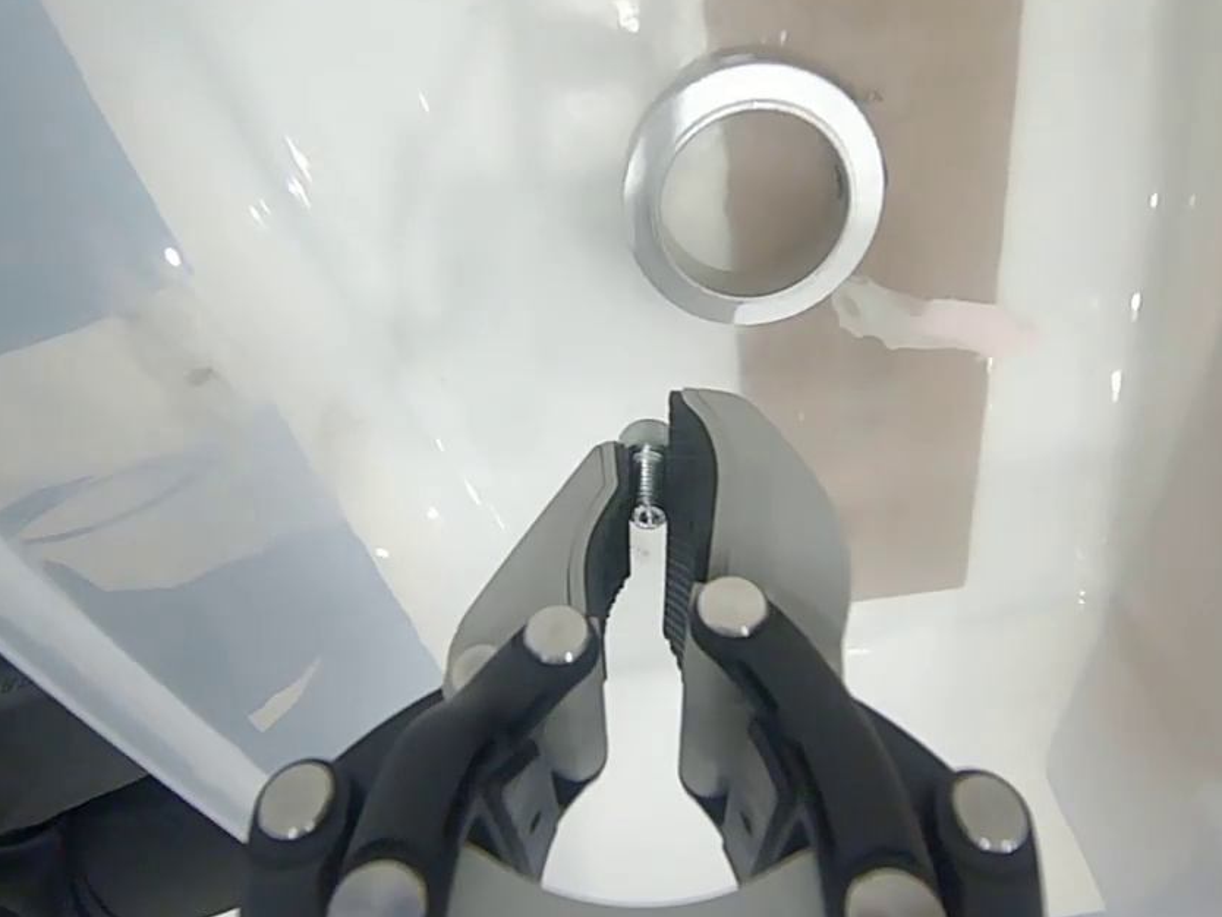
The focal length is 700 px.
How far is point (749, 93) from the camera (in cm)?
12.4
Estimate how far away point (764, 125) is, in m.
0.14
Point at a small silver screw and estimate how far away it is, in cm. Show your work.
Position in the image: (646, 440)
Opposite edges: (643, 421), (643, 529)
Span in pixels = 529 - 421 = 108 px
Physical span ≈ 2.0 cm
Distance = focal length · physical span / span in pixels = 700 · 2.0 / 108 = 13.0 cm
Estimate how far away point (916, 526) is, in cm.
20.3
